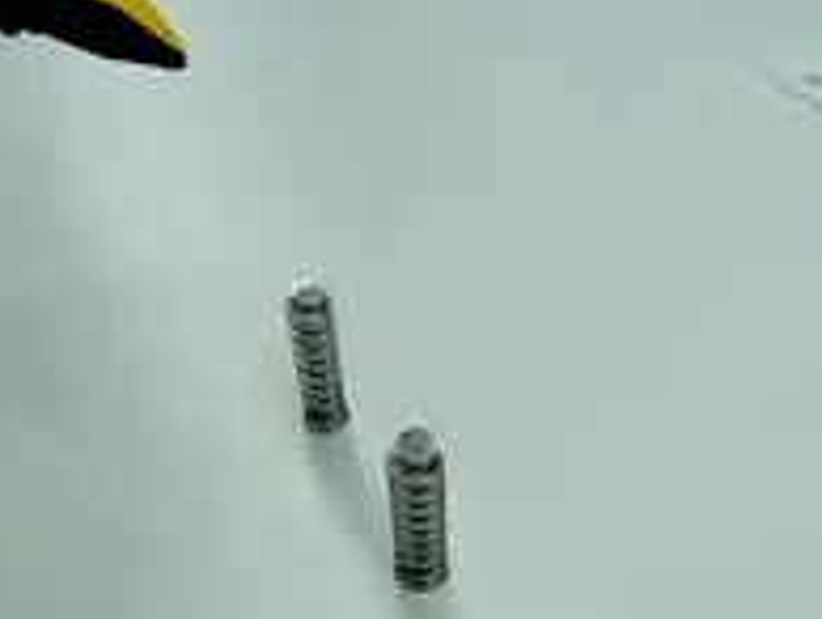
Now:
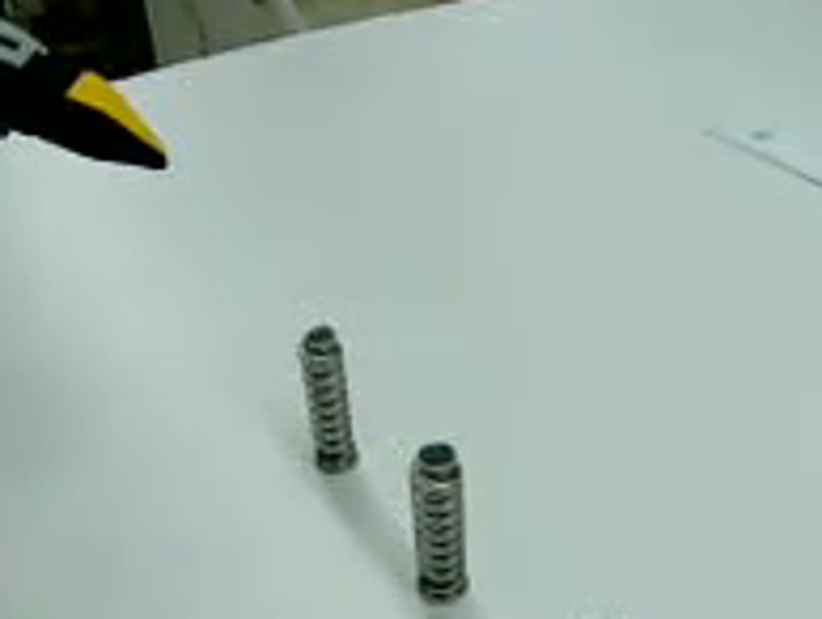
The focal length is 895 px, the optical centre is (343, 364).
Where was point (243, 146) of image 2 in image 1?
[269, 56]
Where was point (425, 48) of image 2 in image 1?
out of view
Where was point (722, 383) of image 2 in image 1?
[746, 363]
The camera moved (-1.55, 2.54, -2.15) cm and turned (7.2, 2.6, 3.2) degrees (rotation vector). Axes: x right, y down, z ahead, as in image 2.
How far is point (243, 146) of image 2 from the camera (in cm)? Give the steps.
In image 1: (269, 56)
Lens distortion: too large to triangulate
Depth: about 64.7 cm
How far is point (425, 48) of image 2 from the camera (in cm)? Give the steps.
In image 1: out of view, so can't triangulate
Depth: about 81.9 cm
